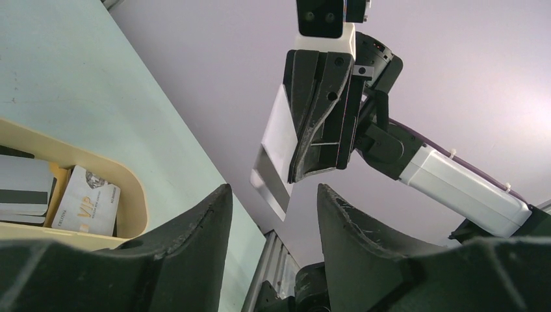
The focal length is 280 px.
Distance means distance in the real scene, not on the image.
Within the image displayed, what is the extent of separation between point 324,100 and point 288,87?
3.7cm

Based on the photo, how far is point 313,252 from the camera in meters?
0.761

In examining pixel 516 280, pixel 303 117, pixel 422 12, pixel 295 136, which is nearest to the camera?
pixel 516 280

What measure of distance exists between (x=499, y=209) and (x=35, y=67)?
620 mm

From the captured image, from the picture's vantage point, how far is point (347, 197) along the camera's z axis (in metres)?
0.718

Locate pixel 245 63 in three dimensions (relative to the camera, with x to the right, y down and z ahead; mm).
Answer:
(-78, -230, 686)

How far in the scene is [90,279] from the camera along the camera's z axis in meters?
0.041

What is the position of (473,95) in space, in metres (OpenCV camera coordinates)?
(0.440, -0.137, 0.619)

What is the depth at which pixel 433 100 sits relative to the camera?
2.075 ft

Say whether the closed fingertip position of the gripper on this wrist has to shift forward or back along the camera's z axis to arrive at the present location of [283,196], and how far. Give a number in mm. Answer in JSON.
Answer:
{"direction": "forward", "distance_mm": 23}

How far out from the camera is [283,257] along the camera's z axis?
70.7 cm

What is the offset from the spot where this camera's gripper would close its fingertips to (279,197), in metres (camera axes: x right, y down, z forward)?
(0.003, 0.006, 0.014)

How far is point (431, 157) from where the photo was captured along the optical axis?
0.330 meters

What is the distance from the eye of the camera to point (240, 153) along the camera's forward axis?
2.388 ft

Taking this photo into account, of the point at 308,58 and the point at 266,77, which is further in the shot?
the point at 266,77

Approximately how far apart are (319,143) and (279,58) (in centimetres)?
50.7

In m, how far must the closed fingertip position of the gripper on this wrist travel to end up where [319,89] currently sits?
0.111

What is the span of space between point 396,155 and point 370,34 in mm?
410

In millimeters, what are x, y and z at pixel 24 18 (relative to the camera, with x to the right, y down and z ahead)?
(-357, -195, 392)

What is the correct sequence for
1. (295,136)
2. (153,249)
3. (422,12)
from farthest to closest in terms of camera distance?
(422,12), (295,136), (153,249)

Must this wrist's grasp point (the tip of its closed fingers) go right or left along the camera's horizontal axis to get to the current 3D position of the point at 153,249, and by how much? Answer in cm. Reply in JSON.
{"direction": "left", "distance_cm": 2.8}

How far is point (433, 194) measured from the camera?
347 millimetres

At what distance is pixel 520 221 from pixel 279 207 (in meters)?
0.359

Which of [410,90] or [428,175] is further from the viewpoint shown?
[410,90]

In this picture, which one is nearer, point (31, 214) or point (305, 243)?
point (31, 214)

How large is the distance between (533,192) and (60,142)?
0.901 metres

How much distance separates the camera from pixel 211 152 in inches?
28.86
